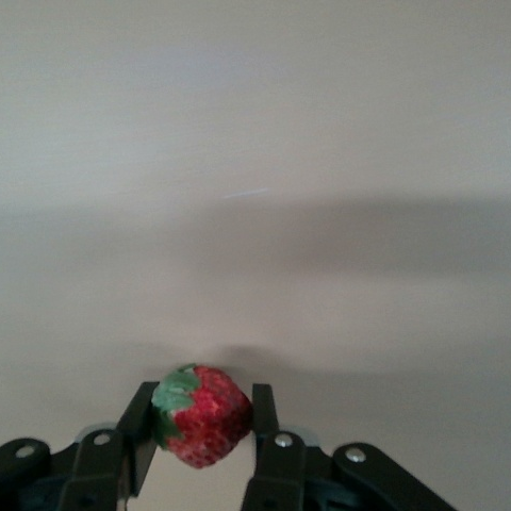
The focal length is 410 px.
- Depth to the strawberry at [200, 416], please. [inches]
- 5.4 in
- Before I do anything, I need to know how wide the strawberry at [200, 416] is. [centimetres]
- 3.2 cm
